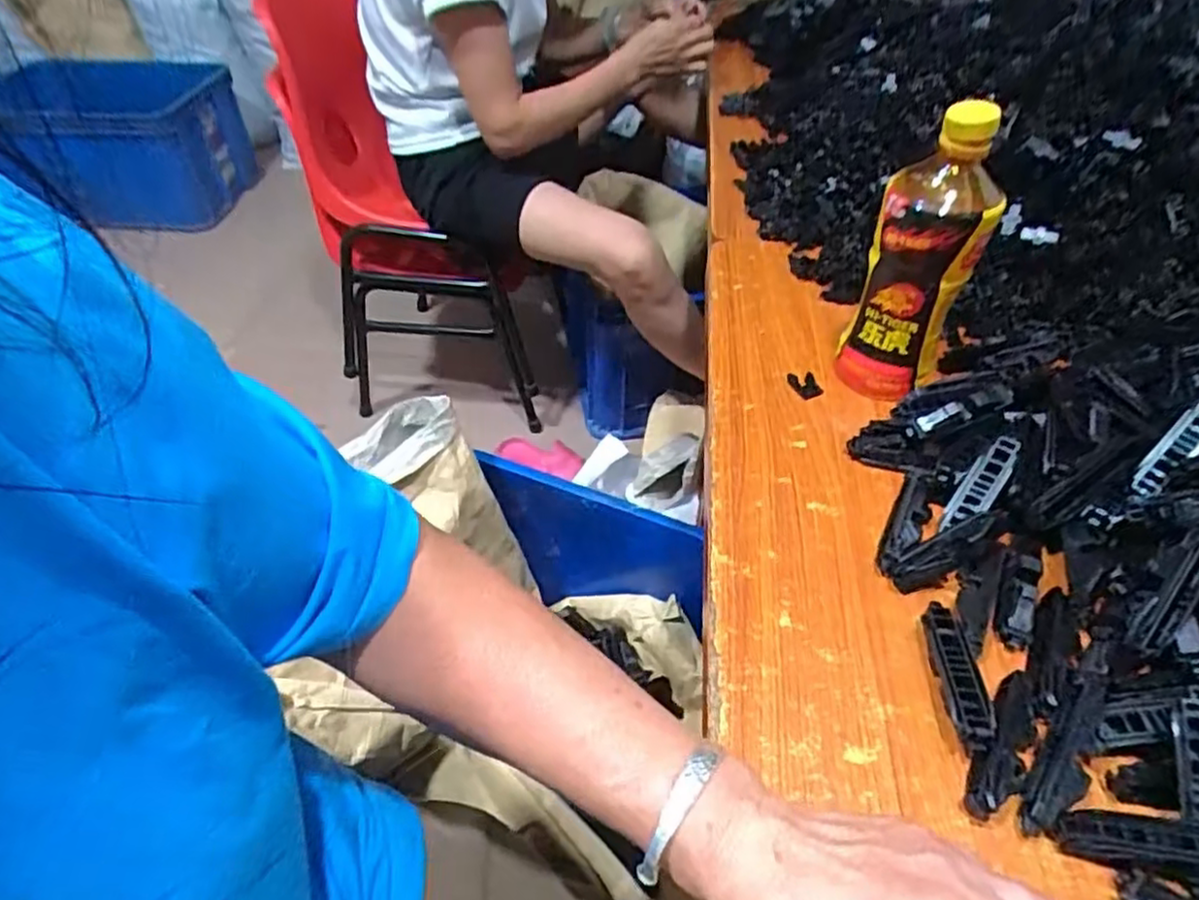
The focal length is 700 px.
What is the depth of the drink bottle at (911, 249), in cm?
47.4
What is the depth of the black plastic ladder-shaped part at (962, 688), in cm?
36.1
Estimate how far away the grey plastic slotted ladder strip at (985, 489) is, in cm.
43.1
